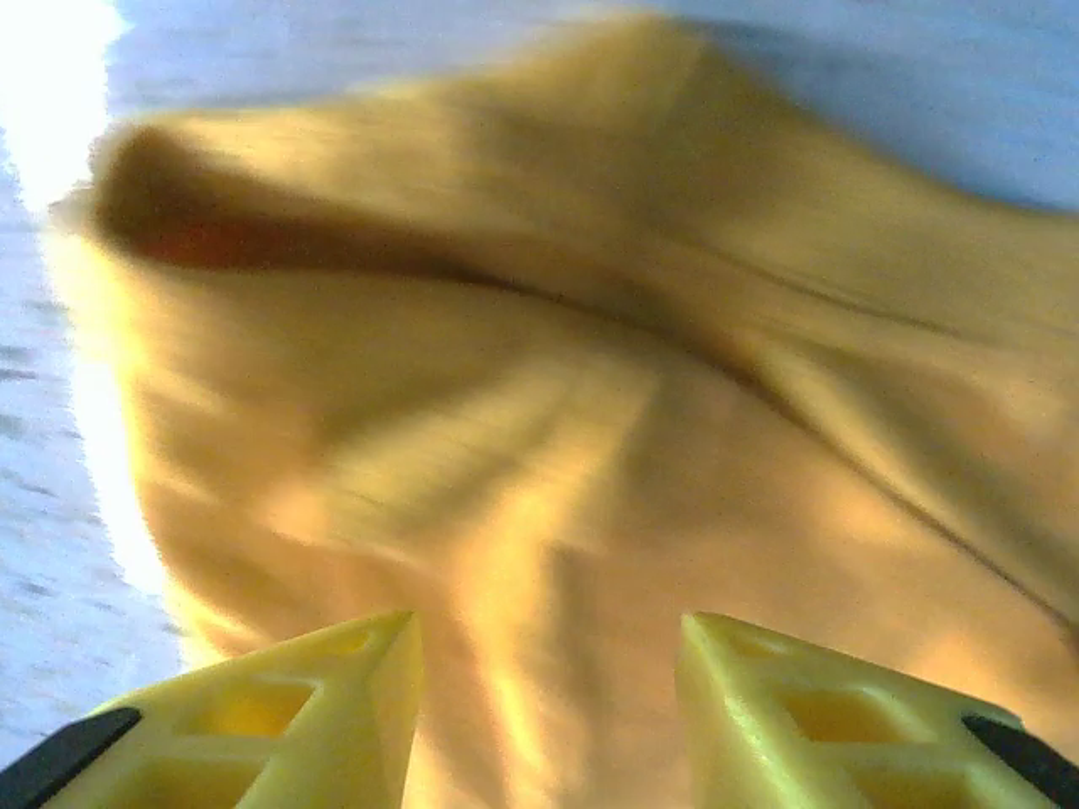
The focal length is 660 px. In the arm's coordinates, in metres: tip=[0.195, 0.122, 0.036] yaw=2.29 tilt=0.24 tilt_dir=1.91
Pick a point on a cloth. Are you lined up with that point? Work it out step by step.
Cloth: at (557, 349)
Going straight down, the gripper lands at: (522, 545)
Gap right in the picture ≈ 0.007 m
Gap up in the picture ≈ 0.034 m
Picture right, in the arm's axes = (cos(yaw), sin(yaw)) = (cos(2.29), sin(2.29)) = (-0.659, 0.752)
Picture up, in the arm's axes = (-sin(yaw), cos(yaw)) = (-0.752, -0.659)
Move = gap right · picture right + gap up · picture up = 0.007 · (-0.659, 0.752) + 0.034 · (-0.752, -0.659) = (-0.030, -0.017) m
Target = tip + move = (0.195, 0.122) + (-0.030, -0.017) = (0.165, 0.105) m
Distance to move = √((-0.030)² + (-0.017)²) = 0.034 m
Lined up (within 0.02 m)? 0.034 ≥ 0.02, so no
